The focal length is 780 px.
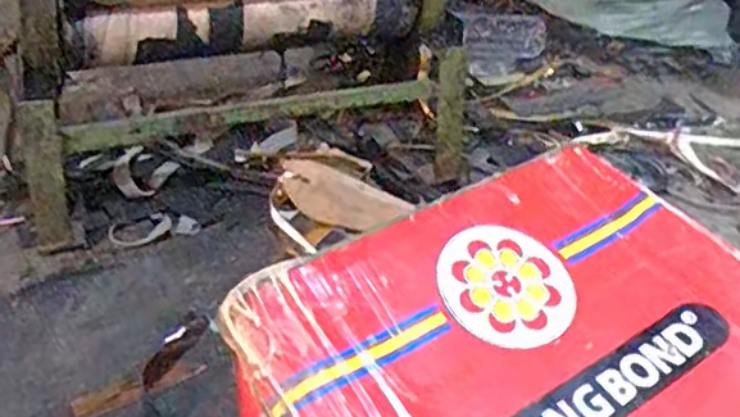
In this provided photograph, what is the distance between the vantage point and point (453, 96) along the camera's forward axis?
1.272 m

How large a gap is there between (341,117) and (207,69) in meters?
0.226

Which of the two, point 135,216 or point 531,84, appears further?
point 531,84

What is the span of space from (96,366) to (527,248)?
683mm

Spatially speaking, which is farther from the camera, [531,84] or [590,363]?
[531,84]

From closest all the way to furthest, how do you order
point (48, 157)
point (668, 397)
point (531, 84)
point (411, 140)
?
point (668, 397) < point (48, 157) < point (411, 140) < point (531, 84)

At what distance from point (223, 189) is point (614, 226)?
0.856 meters

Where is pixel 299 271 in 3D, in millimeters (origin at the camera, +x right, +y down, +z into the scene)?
(-32, 28, 354)

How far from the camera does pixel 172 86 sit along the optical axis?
3.862ft

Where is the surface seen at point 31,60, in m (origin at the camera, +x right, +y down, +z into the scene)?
(-0.481, -0.209, 1.087)

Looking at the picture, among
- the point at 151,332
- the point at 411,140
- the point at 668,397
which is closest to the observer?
the point at 668,397

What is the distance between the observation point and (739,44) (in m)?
1.679

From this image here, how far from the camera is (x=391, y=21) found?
3.792 feet

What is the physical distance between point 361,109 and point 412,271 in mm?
878

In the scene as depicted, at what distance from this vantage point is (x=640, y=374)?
0.348 m

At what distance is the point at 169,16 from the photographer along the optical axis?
38.92 inches

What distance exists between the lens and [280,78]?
1226 mm

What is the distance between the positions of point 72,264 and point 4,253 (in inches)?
3.55

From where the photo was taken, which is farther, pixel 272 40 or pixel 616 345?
pixel 272 40

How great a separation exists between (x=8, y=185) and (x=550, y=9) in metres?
1.230

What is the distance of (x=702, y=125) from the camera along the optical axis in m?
1.444

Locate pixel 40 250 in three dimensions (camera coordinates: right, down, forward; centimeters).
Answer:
(-42.8, 5.5, 100.1)

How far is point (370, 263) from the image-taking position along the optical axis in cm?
36.3
